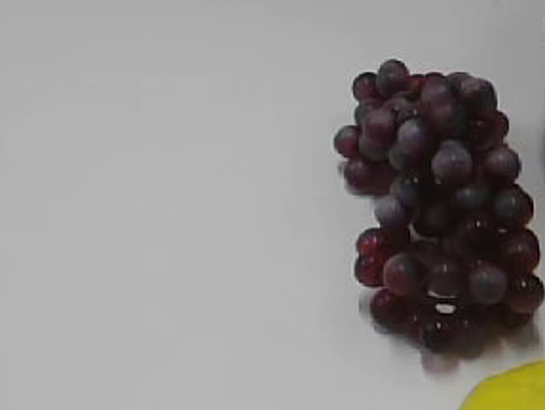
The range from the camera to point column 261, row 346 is 420 mm.
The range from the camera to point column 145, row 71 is 579 mm.
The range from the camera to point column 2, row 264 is 472 mm.
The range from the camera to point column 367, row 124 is 454 mm.
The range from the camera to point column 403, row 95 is 462 mm.
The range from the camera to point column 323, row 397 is 396 mm.
